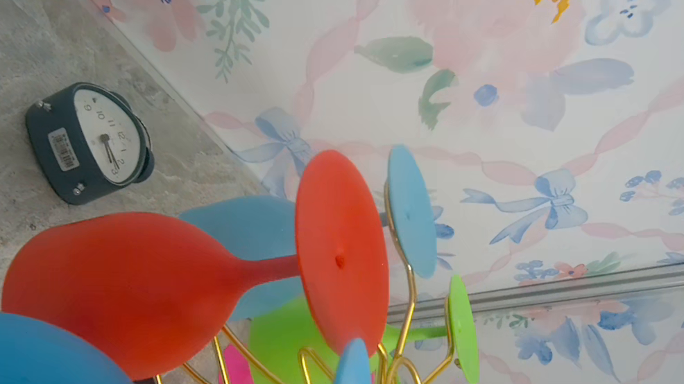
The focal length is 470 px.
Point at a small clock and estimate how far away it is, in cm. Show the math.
Pixel: (87, 132)
Edge pixels: (37, 159), (139, 120)
Size in pixels = sqrt((139 - 37)**2 + (159 - 120)**2) = 109 px
Physical size ~ 9.1 cm
Depth = focal length * physical size / size in pixels = 470 * 9.1 / 109 = 39.2 cm
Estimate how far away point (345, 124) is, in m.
0.623
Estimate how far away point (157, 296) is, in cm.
19.4
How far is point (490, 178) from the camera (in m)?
0.688
